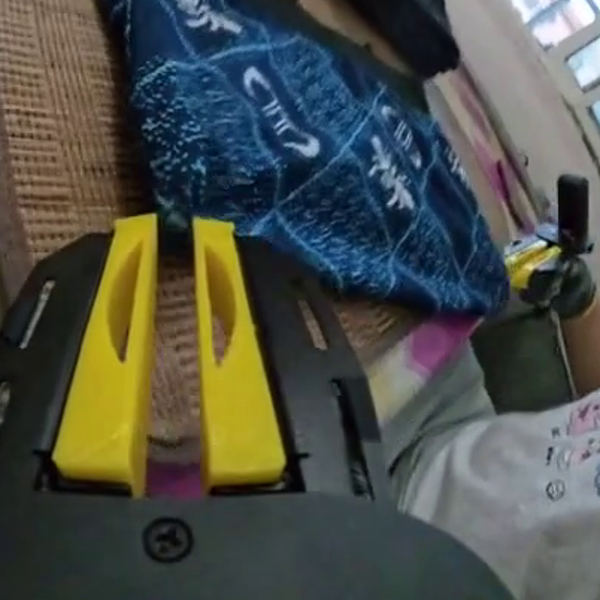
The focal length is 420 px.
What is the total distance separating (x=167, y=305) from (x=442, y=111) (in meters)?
0.91

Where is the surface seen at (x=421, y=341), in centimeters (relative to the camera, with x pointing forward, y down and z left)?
(50.5, 5.0, -14.5)

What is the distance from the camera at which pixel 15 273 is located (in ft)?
0.56

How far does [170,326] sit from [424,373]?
0.35 metres

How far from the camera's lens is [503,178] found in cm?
118.4

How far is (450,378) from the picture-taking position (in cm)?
95.6

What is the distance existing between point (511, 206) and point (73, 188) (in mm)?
1193

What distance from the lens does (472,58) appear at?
57.02 inches

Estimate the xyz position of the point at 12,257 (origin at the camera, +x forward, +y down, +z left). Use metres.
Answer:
(0.170, -0.016, 0.137)

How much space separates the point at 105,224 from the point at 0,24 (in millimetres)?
158

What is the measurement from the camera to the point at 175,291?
0.24 m

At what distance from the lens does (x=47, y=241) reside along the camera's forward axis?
0.19 m

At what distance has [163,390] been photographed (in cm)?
21.9

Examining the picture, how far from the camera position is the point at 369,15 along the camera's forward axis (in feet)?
2.45

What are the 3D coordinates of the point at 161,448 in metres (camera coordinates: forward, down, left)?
(0.208, 0.080, 0.068)

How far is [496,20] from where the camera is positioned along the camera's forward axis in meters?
1.37
